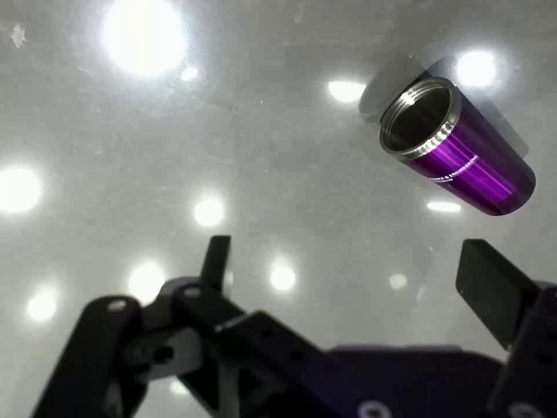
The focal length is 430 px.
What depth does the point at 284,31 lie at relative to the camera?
0.392 m

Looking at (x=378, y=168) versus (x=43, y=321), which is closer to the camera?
(x=378, y=168)

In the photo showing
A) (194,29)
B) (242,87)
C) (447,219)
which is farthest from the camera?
(447,219)

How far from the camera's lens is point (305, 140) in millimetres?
458

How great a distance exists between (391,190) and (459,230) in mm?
120

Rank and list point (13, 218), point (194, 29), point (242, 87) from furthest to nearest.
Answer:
point (13, 218)
point (242, 87)
point (194, 29)

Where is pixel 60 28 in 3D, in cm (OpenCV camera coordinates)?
(-19.3, -15.9, 37.2)

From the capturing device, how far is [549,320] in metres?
0.100

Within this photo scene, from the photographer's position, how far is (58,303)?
0.564 meters

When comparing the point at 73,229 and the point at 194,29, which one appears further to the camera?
the point at 73,229

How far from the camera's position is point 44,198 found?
469 millimetres

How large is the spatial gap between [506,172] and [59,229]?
0.491 meters

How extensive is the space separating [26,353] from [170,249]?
296mm

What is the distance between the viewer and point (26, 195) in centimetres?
46.5

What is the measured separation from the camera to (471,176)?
1.361 feet

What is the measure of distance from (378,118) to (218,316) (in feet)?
1.267

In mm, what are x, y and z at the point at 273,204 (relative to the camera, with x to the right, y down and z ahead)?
(-6, -5, 503)

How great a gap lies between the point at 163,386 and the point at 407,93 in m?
0.577

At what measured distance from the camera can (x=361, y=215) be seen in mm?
525

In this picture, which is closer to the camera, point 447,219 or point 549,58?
point 549,58

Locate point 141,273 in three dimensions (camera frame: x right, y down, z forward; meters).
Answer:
(-0.176, 0.083, 0.546)

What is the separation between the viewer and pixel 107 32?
1.240 feet

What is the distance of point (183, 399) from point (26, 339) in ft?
0.877
